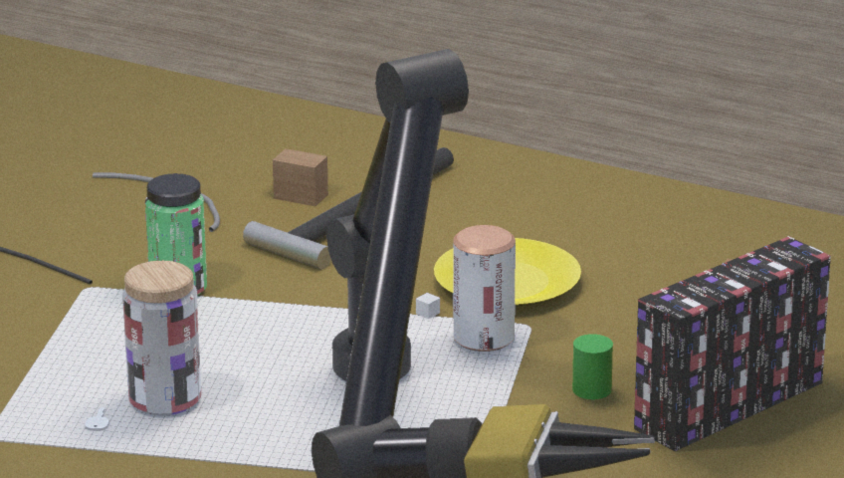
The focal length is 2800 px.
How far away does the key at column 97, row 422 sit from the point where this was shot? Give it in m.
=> 2.85 m.
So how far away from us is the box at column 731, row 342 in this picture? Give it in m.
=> 2.80 m.
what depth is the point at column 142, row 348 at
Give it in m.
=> 2.84 m.
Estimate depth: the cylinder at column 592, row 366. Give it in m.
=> 2.88 m.
